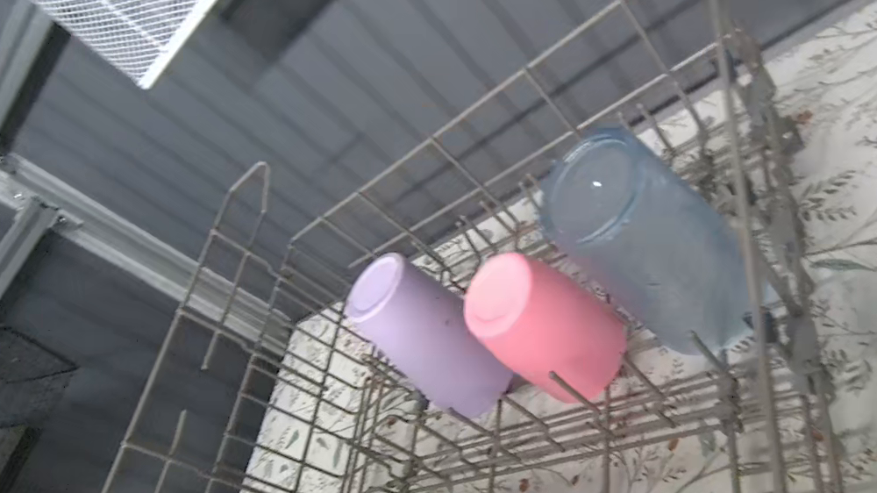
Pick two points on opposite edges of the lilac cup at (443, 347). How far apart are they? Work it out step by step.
Real size ≈ 14.4 cm
Opposite edges: (363, 271), (497, 399)
Size in pixels = √((497 - 363)² + (399 - 271)²) = 185 px
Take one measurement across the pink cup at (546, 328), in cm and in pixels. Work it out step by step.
Real size ≈ 11.8 cm
Opposite edges: (474, 277), (614, 377)
Size in pixels = √((614 - 474)² + (377 - 277)²) = 172 px
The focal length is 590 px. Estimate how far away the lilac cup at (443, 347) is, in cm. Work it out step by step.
Depth = focal length × real size / size in pixels = 590 × 14.4 / 185 = 45.9 cm
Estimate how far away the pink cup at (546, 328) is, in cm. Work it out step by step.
Depth = focal length × real size / size in pixels = 590 × 11.8 / 172 = 40.5 cm
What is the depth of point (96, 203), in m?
0.850
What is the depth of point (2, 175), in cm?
77.7
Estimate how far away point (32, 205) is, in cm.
79.9
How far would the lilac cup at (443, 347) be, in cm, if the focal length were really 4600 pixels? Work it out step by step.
Depth = focal length × real size / size in pixels = 4600 × 14.4 / 185 = 358.1 cm
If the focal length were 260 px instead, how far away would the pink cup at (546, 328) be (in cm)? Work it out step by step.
Depth = focal length × real size / size in pixels = 260 × 11.8 / 172 = 17.8 cm
